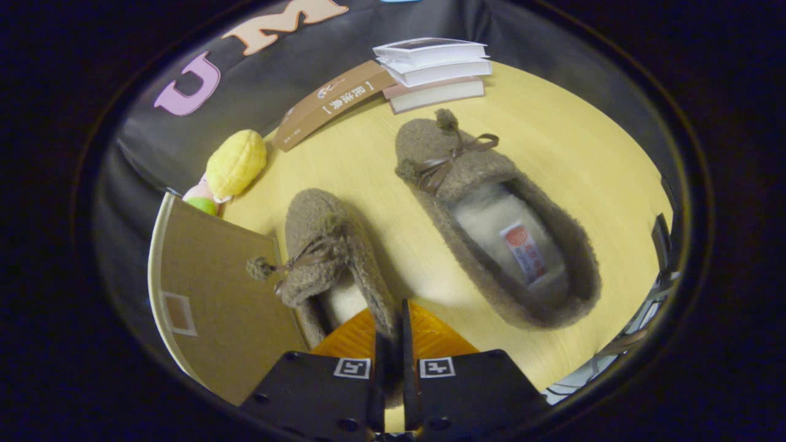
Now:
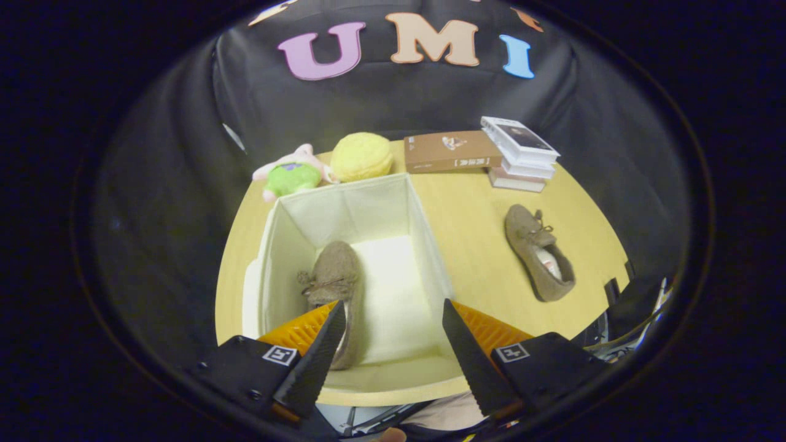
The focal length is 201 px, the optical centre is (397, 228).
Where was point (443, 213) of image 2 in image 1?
[318, 186]
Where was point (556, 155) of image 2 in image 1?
[479, 45]
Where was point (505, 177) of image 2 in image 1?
[408, 92]
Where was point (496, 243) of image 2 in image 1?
[401, 206]
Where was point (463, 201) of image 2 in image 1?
[346, 155]
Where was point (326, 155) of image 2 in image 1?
hidden
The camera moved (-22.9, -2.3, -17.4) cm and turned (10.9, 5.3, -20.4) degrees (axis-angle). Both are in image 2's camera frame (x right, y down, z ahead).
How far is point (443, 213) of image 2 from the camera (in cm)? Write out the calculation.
Same point in image 1: (318, 186)
Lens distortion: too large to triangulate
Depth ≈ 45.9 cm
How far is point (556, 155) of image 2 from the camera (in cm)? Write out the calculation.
Same point in image 1: (479, 45)
Lens distortion: too large to triangulate
Depth ≈ 43.2 cm
